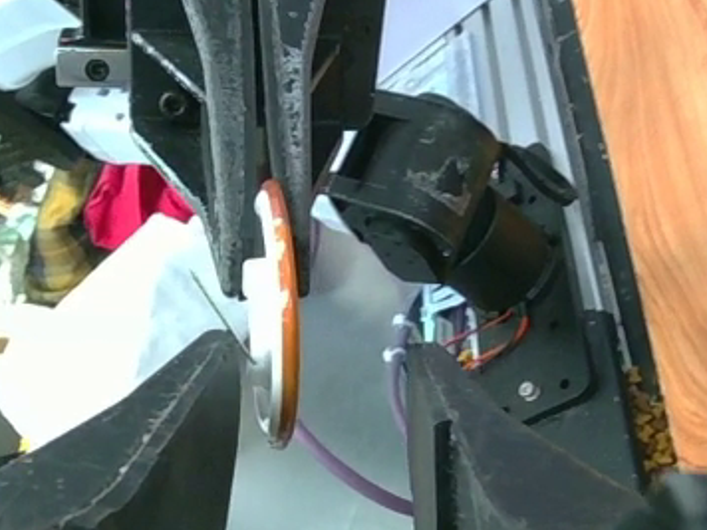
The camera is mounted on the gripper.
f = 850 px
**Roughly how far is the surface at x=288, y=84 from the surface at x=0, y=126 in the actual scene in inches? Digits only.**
16.7

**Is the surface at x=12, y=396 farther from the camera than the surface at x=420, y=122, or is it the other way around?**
surface at x=12, y=396

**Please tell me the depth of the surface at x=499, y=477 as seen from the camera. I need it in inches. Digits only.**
3.2

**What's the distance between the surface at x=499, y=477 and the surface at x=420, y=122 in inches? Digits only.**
14.5

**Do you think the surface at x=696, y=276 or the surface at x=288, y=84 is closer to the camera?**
surface at x=288, y=84

